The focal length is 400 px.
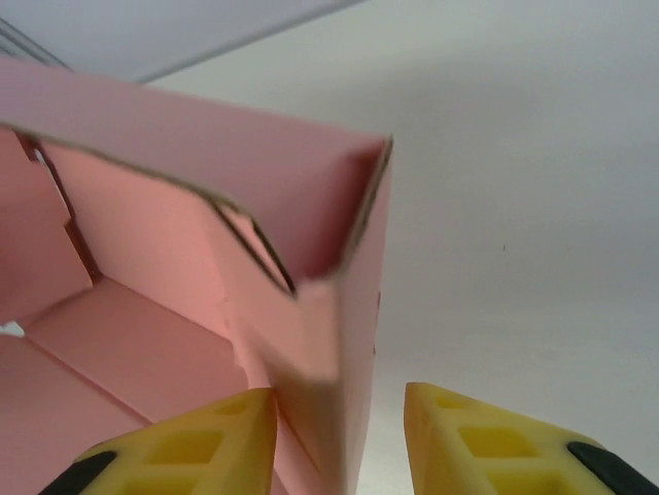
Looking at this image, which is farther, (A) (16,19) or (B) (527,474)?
(A) (16,19)

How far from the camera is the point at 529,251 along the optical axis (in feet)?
0.756

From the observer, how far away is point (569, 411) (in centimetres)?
19.3

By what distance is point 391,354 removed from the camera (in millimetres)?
247

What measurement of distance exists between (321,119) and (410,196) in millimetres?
126

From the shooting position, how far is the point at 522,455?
6.7 centimetres

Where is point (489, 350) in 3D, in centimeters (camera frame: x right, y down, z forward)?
(8.7, 5.7, 22.1)

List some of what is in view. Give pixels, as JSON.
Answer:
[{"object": "paper box", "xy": [207, 237]}]

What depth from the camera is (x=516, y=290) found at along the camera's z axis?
8.90 inches

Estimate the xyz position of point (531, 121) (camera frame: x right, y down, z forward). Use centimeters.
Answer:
(13.0, -8.2, 26.0)

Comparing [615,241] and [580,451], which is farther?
[615,241]

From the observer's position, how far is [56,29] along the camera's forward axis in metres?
0.530

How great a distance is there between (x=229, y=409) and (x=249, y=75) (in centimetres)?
43.0

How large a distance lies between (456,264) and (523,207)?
52 mm

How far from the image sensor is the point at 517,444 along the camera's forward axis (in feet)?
0.226

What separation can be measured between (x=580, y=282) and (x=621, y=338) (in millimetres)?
33

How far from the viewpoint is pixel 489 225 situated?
0.248 meters

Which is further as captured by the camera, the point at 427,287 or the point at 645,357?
the point at 427,287
